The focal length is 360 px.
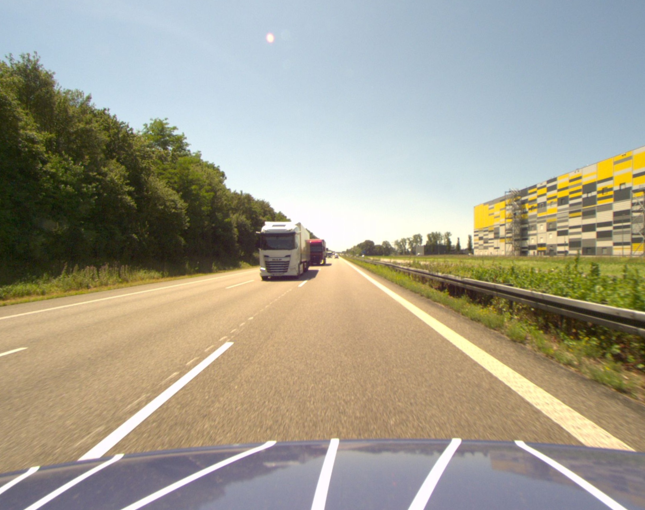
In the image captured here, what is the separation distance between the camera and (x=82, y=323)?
9886mm

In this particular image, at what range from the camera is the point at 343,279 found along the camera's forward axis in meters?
22.9

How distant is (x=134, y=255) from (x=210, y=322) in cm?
2639

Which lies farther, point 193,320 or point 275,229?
point 275,229

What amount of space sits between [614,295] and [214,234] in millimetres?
51175

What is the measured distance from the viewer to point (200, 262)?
144 ft

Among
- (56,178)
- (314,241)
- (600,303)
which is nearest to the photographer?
(600,303)

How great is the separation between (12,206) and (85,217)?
15.2ft

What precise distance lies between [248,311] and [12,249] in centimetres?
1747

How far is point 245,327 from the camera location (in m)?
8.53

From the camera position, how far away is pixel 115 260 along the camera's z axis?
28.4 metres

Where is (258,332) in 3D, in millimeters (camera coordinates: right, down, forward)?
(-1393, 1700, 7950)

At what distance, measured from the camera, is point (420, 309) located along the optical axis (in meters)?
10.1

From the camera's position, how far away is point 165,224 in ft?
121

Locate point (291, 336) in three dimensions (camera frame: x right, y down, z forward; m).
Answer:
(-0.63, 1.67, 7.40)

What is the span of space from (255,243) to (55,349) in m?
67.5

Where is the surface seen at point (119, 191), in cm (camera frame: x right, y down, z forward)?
(-1615, -504, 2943)

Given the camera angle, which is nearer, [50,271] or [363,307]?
[363,307]

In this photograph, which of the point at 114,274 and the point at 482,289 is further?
the point at 114,274

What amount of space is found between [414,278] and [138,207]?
26781 mm

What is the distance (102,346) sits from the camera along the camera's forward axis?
7153mm

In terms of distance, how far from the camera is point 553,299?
6.20m

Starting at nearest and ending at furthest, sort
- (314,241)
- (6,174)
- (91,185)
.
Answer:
(6,174) < (91,185) < (314,241)
